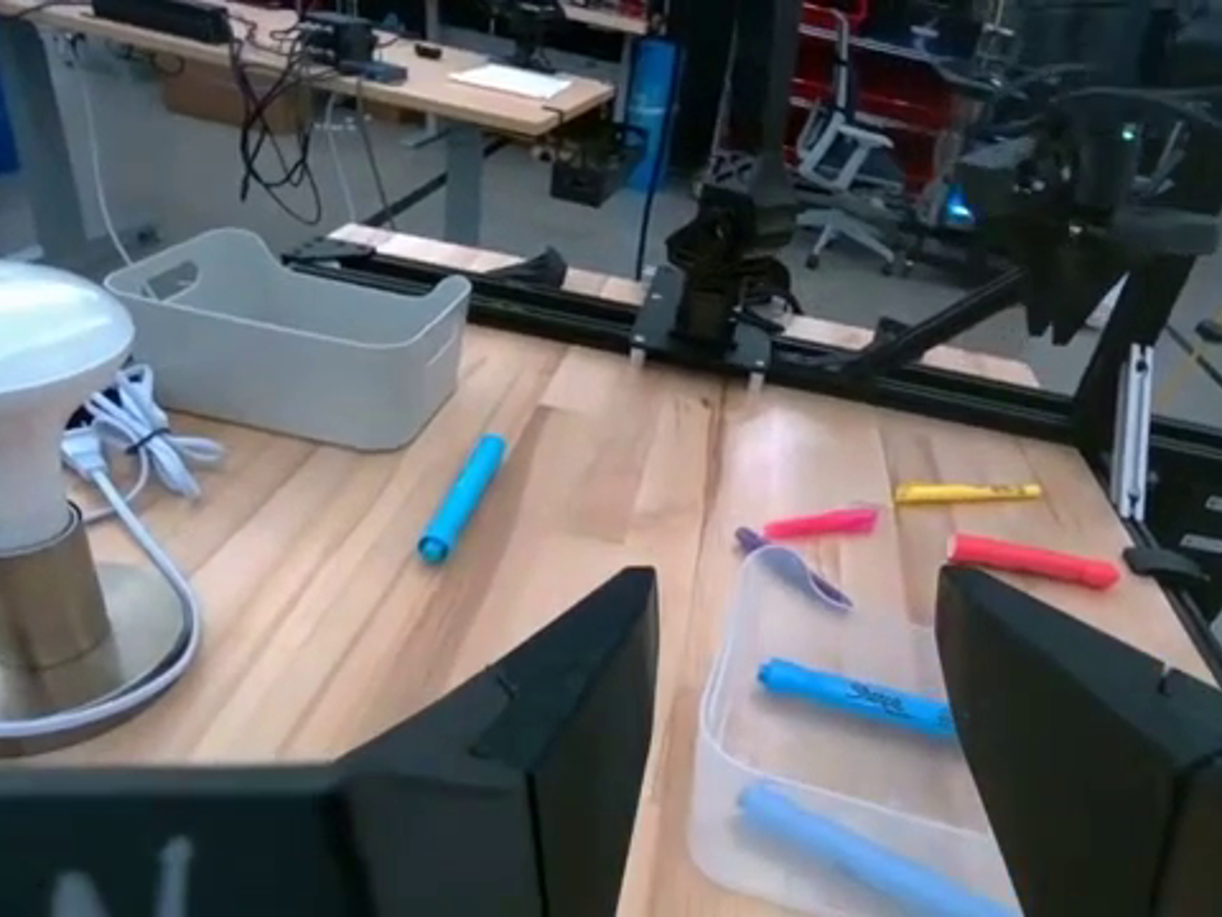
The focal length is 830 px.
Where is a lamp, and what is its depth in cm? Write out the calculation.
Position in the image: (36, 663)
Edge pixels: (52, 271), (52, 747)
Span in the image = 747 - 271 = 476 px
Physical span ≈ 18.7 cm
Distance = focal length * physical span / span in the image = 830 * 18.7 / 476 = 32.6 cm
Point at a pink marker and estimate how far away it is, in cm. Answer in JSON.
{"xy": [851, 520], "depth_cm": 57.1}
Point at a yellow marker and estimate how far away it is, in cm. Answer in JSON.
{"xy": [912, 492], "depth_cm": 62.2}
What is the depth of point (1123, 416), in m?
0.708
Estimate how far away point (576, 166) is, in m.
2.085
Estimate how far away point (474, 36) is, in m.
3.780
